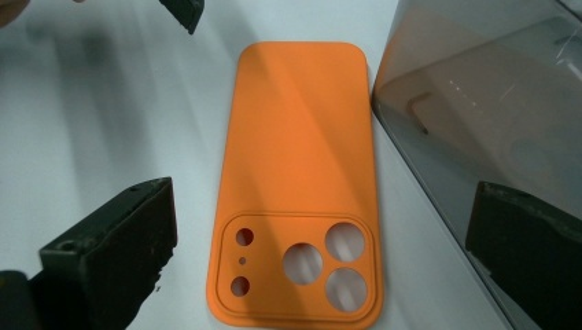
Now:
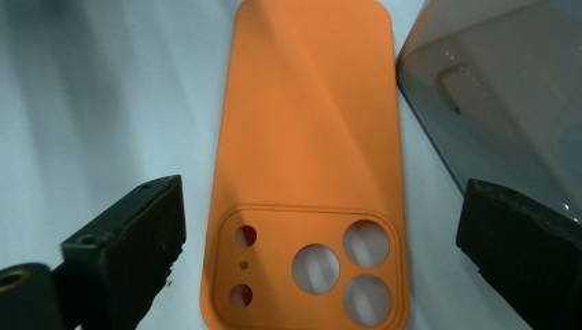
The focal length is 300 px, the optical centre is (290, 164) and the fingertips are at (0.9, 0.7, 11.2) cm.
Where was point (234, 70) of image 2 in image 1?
[236, 104]
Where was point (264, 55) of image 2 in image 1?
[261, 91]
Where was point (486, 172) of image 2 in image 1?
[453, 182]
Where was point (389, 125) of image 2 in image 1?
[363, 142]
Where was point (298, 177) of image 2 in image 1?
[288, 188]
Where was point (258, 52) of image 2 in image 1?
[256, 89]
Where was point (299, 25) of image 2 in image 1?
[289, 65]
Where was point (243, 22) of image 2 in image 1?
[244, 65]
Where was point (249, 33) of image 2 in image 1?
[249, 74]
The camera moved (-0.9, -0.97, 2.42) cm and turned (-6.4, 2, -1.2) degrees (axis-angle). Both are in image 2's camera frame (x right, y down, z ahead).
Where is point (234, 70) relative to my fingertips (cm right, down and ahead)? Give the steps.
Same point in image 1: (236, 104)
Lens distortion: small
Without the rotation = (236, 104) rotated by (6.4, -2, 1.2) degrees = (225, 66)
Parallax in x = 225 - 234 = -9 px, too small to triangulate
Depth ~ 13.3 cm
Right of the camera = (x - centre x) * depth / focal length = (234 - 290) * 13.3 / 300 = -2.5 cm
Down from the camera = (y - centre y) * depth / focal length = (70 - 164) * 13.3 / 300 = -4.2 cm
From the fingertips = (right, down, depth) - fingertips = (-2.5, -4.2, 13.3) - (0.9, 0.7, 11.2) = (-3.4, -4.9, 2.1) cm
Is that point where the fingertips would close? no
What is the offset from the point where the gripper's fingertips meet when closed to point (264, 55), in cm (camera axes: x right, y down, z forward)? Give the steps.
Same point in image 1: (261, 91)
Lens distortion: small
Without the rotation = (261, 91) rotated by (6.4, -2, 1.2) degrees = (251, 53)
Parallax in x = 251 - 264 = -13 px
Pixels from centre = 251 - 290 = -39 px
Depth = (focal length * move right - pixels from centre * move ahead) / parallax = (300 * (-0.9) - (-39) * 2.42) / (-13) = (-270 - (-94.38)) / (-13) = -175.62 / (-13) = 13.5 cm
Right of the camera = (x - centre x) * depth / focal length = (264 - 290) * 13.5 / 300 = -1.2 cm
Down from the camera = (y - centre y) * depth / focal length = (55 - 164) * 13.5 / 300 = -4.9 cm
From the fingertips = (right, down, depth) - fingertips = (-1.2, -4.9, 13.5) - (0.9, 0.7, 11.2) = (-2.1, -5.6, 2.3) cm
Is that point where the fingertips would close? no
